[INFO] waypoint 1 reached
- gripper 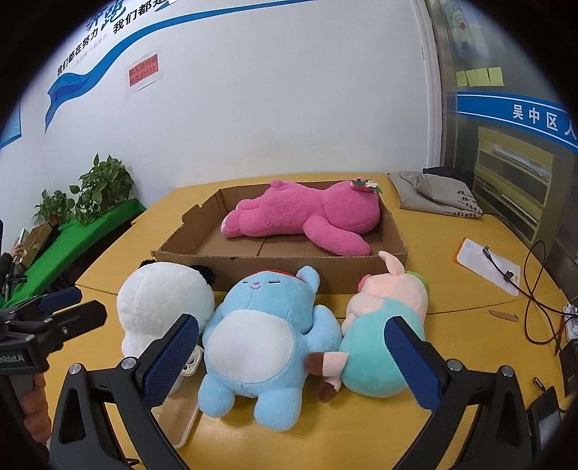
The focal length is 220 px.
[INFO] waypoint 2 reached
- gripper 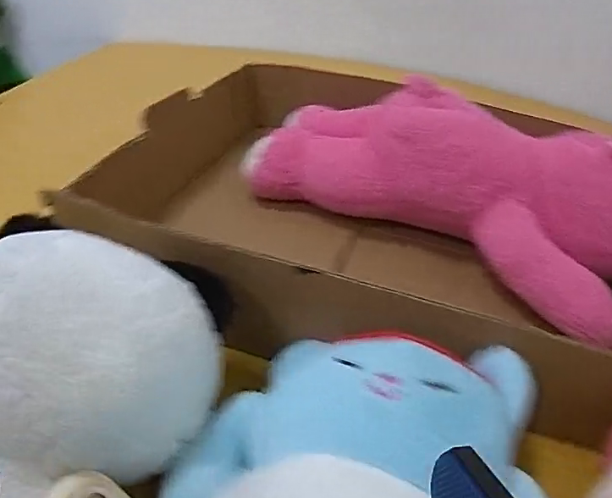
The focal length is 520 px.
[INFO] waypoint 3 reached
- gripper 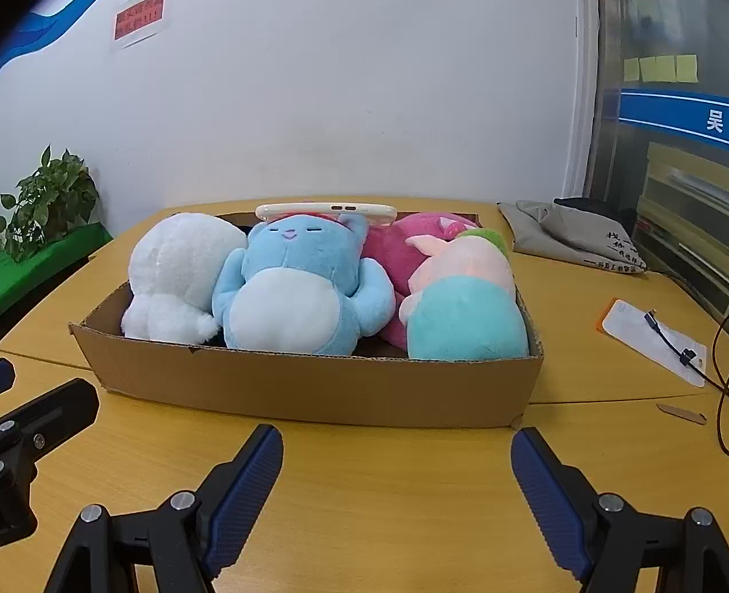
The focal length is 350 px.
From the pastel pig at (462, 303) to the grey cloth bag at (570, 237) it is 0.513 m.
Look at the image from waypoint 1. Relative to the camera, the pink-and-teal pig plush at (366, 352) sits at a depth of 0.185 m.
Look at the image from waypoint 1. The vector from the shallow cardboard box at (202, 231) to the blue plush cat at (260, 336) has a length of 0.413 m.
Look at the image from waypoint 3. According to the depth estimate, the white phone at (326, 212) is 0.353 m from the camera.
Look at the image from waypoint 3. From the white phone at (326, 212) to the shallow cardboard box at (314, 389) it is 0.181 m.
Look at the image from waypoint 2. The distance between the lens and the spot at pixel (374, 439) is 0.181 m.
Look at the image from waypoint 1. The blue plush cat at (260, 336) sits 0.213 m from the camera.
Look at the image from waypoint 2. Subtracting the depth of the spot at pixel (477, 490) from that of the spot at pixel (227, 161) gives 0.444 m.
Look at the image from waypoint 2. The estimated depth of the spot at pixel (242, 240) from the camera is 0.421 m.
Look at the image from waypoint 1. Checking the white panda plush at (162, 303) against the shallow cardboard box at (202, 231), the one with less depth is the white panda plush.
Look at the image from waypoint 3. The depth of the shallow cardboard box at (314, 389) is 0.262 m.
